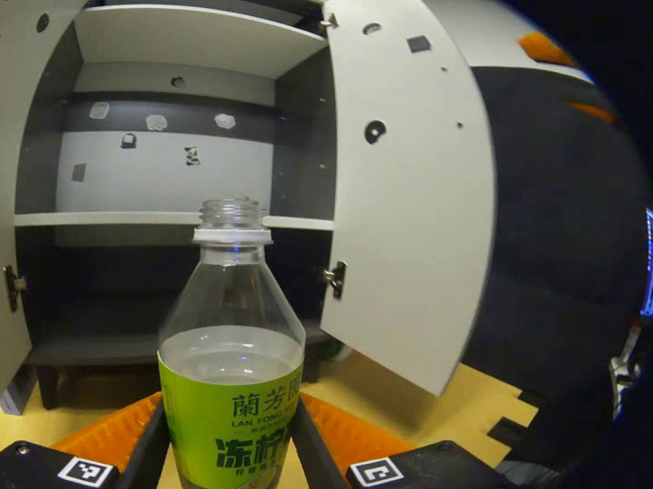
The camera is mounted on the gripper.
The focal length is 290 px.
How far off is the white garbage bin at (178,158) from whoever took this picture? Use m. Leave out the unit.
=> white garbage bin not found
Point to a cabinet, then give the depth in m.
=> (174,169), 0.532 m
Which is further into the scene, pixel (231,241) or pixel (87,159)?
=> pixel (87,159)
